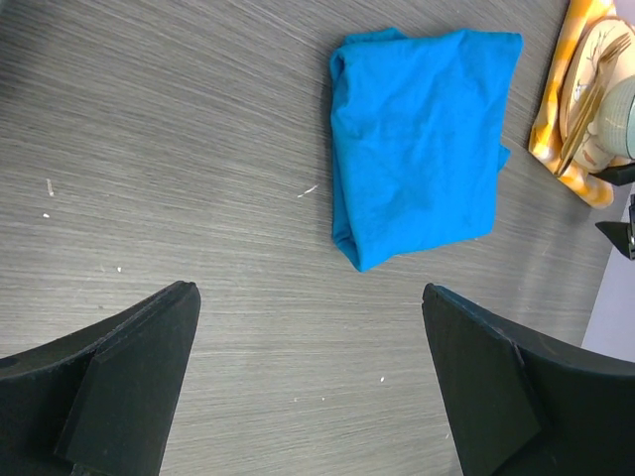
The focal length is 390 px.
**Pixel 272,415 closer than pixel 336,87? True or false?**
false

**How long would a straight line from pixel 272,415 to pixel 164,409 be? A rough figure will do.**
28 cm

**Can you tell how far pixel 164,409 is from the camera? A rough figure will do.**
11 cm

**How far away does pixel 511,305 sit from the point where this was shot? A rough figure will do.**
56 cm

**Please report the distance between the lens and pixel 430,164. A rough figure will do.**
37 cm

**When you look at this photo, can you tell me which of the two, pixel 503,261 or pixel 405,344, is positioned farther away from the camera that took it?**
pixel 503,261

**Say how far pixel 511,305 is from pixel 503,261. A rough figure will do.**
8 cm

